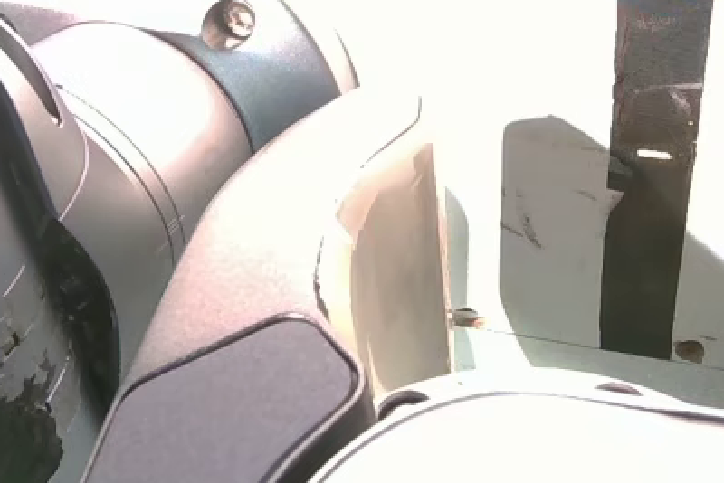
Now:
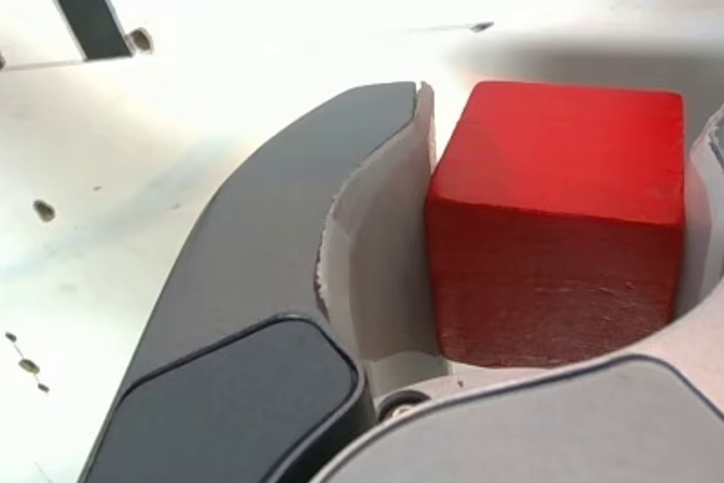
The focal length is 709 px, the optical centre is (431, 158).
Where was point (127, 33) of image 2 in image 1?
[676, 341]
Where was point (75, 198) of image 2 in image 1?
hidden
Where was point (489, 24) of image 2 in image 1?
out of view
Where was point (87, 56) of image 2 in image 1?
[604, 346]
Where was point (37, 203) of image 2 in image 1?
hidden
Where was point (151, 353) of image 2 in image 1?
on the gripper
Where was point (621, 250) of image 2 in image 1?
out of view
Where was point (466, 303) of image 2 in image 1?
out of view
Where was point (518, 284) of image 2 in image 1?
out of view
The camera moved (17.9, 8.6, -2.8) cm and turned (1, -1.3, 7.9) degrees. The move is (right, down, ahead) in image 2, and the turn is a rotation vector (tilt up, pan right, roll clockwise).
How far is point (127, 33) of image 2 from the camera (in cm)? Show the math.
Same point in image 1: (676, 341)
Lens distortion: small
Without the rotation = (676, 341) rotated by (-1, 1.3, -7.9) degrees = (719, 319)
Disparity in x = 719 − 127 = 592 px
Pixels from centre = 719 − 431 = 288 px
Depth = (focal length × move right − pixels from centre × move ahead) / disparity = (709 × 17.9 − 288 × (-2.8)) / 592 = (12691.1 − (-806.4)) / 592 = 13497.5 / 592 = 22.8 cm
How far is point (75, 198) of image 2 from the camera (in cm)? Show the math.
Same point in image 1: hidden, so can't triangulate
Depth by eye ≈ 27.5 cm
